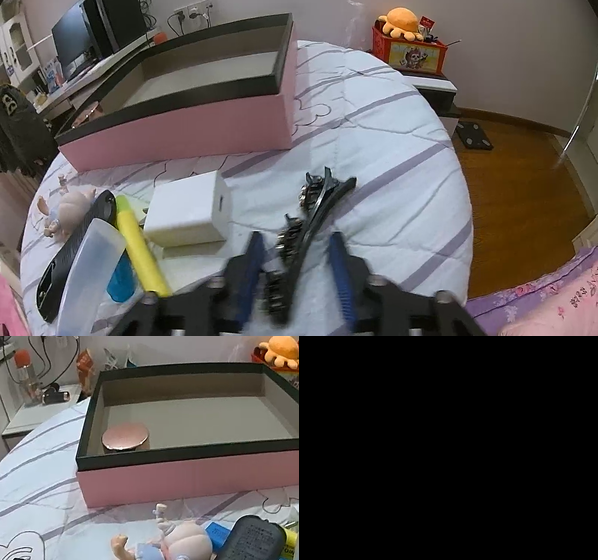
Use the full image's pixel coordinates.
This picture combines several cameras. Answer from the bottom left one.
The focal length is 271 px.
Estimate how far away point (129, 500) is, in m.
0.264
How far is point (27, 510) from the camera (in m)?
0.265
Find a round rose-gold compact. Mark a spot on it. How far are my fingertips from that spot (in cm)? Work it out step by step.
Where the fingertips would meet: at (143, 552), depth ~ 13.1 cm
Round rose-gold compact: at (126, 436), depth ~ 25.7 cm
Forward = object depth - fingertip depth = 25.7 - 13.1 = 12.6 cm
Right of the fingertips ~ -1.7 cm
Down from the fingertips ~ -7.9 cm
Straight-line distance = sqrt(forward**2 + right**2 + down**2) = sqrt(12.6**2 + (-1.7)**2 + (-7.9)**2) = 15.0 cm
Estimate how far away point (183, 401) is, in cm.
41.3
